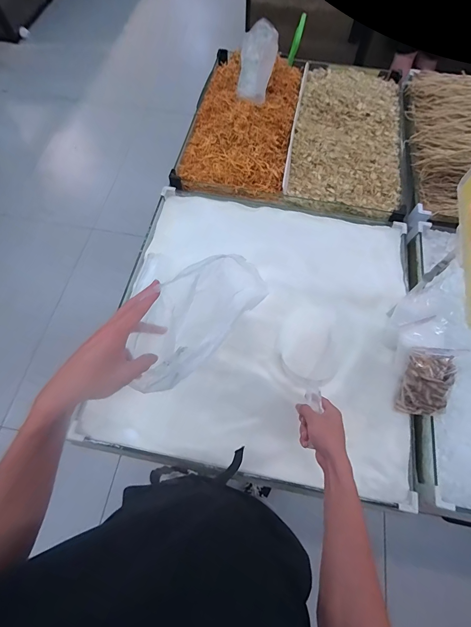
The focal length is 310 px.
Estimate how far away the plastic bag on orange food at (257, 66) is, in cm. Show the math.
Opposite edges: (267, 19), (244, 99)
True size: about 27.7 cm
Apparent size = sqrt((267 - 244)^2 + (99 - 19)^2) = 83 px
Depth = focal length * true size / apparent size = 310 * 27.7 / 83 = 103.5 cm
